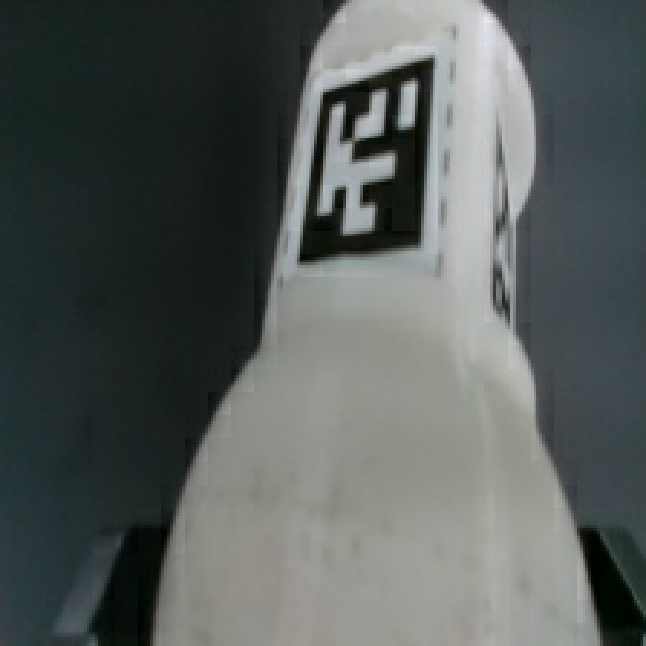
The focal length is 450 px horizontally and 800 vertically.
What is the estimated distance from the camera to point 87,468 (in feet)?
0.50

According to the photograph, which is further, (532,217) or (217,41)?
(532,217)

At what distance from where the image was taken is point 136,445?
15.6 cm

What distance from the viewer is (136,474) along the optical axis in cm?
15.6

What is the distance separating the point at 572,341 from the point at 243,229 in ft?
0.43

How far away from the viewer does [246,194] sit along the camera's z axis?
161 millimetres

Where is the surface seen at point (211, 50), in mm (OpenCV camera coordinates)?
(-40, -52, 158)

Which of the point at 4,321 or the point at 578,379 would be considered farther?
the point at 578,379

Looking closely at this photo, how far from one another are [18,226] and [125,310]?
0.04 metres

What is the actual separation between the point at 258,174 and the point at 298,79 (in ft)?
0.08

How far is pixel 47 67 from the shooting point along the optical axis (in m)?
0.15

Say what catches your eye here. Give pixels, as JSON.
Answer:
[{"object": "bulb", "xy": [376, 405]}]

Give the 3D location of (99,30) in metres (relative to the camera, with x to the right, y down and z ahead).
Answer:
(-0.076, -0.054, 0.152)

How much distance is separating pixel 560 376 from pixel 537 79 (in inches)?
2.62

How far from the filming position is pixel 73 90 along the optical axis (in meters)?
0.15

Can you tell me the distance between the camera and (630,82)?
18.5 centimetres

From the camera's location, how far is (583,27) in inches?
7.14
